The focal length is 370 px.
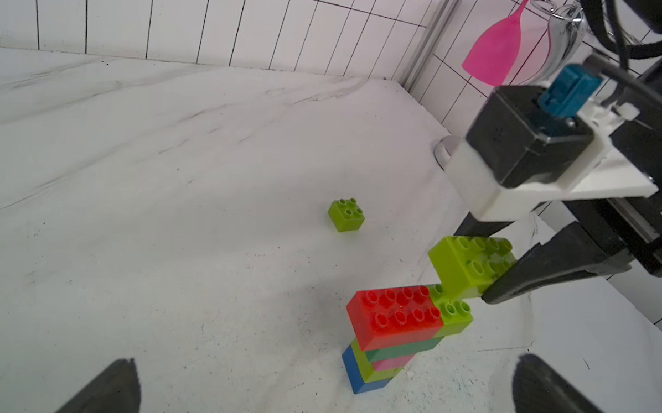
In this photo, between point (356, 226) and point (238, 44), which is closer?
point (356, 226)

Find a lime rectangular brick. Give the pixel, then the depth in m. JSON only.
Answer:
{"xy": [472, 263], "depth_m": 0.235}

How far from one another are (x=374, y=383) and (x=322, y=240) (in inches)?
5.74

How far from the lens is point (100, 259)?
0.298m

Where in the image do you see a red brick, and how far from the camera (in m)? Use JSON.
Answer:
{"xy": [395, 316], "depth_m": 0.270}

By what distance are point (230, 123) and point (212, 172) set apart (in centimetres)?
9.7

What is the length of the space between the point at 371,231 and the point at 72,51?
45.9 centimetres

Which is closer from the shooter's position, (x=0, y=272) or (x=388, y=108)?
(x=0, y=272)

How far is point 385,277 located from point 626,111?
0.291 metres

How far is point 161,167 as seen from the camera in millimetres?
383

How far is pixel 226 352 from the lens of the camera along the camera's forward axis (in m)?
0.297

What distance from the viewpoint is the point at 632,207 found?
0.184 meters

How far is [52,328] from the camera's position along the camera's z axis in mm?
255

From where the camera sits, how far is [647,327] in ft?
1.939

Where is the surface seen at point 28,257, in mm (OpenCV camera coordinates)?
(-226, 34, 274)

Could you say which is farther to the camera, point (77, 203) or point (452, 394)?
point (452, 394)

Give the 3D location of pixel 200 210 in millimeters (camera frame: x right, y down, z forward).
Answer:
(-131, 2, 371)

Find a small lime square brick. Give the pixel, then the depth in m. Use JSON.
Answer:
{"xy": [347, 215], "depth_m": 0.435}

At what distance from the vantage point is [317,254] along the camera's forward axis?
40.3 centimetres

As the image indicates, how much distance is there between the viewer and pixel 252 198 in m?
0.413
